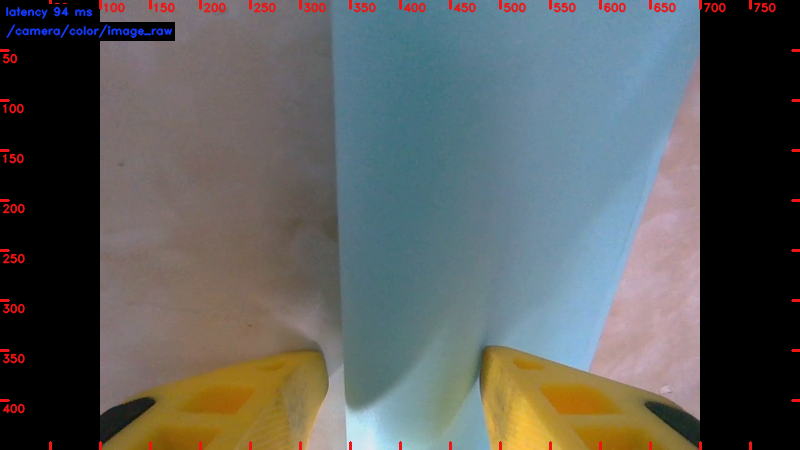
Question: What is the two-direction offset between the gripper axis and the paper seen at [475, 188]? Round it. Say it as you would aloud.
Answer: right two centimetres, then up four centimetres

